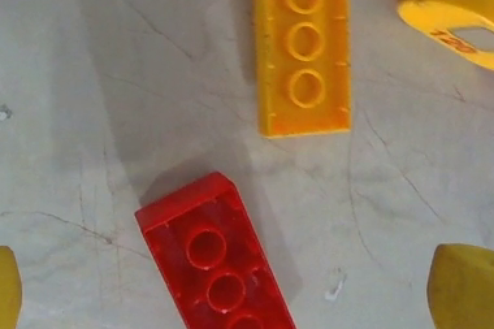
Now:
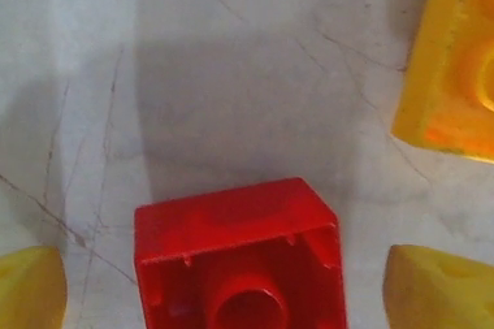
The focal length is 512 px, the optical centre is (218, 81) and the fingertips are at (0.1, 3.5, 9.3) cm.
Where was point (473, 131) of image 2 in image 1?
[301, 120]
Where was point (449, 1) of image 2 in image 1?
[263, 60]
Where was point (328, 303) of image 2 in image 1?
[243, 227]
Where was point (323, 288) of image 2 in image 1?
[238, 221]
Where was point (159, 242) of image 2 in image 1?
[150, 220]
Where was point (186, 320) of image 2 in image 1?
[176, 258]
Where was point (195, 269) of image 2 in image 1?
[173, 231]
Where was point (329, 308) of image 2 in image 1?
[245, 230]
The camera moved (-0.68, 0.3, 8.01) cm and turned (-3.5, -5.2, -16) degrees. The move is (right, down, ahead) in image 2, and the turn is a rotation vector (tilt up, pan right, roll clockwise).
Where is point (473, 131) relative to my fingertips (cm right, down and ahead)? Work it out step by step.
Match in image 1: (301, 120)
Lens distortion: small
Without the rotation = (301, 120) rotated by (3.5, 5.2, 16) degrees = (339, 118)
Shift in x = 339 - 473 = -134 px
Pixels from centre = 339 - 218 = 121 px
Depth = (focal length × move right - pixels from centre × move ahead) / shift = (512 × (-0.68) - 121 × 8.01) / (-134) = (-348.16 - 969.21) / (-134) = -1317.37 / (-134) = 9.8 cm
Right of the camera = (x - centre x) × depth / focal length = (473 - 218) × 9.8 / 512 = 4.9 cm
Down from the camera = (y - centre y) × depth / focal length = (131 - 81) × 9.8 / 512 = 1.0 cm
From the fingertips = (right, down, depth) - fingertips = (4.9, 1.0, 9.8) - (0.1, 3.5, 9.3) = (4.8, -2.5, 0.5) cm
If I closed now, would that point be between the fingertips? no
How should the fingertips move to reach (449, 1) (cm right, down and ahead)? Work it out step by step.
Match in image 1: (263, 60)
Lens distortion: small
Without the rotation = (263, 60) rotated by (3.5, 5.2, 16) degrees = (319, 48)
Shift in x = 319 - 449 = -130 px
Pixels from centre = 319 - 218 = 101 px
Depth = (focal length × move right - pixels from centre × move ahead) / shift = (512 × (-0.68) - 101 × 8.01) / (-130) = (-348.16 - 809.01) / (-130) = -1157.17 / (-130) = 8.9 cm
Right of the camera = (x - centre x) × depth / focal length = (449 - 218) × 8.9 / 512 = 4.0 cm
Down from the camera = (y - centre y) × depth / focal length = (1 - 81) × 8.9 / 512 = -1.4 cm
From the fingertips = (right, down, depth) - fingertips = (4.0, -1.4, 8.9) - (0.1, 3.5, 9.3) = (3.9, -4.9, -0.4) cm
If I closed now, would that point be between the fingertips? no
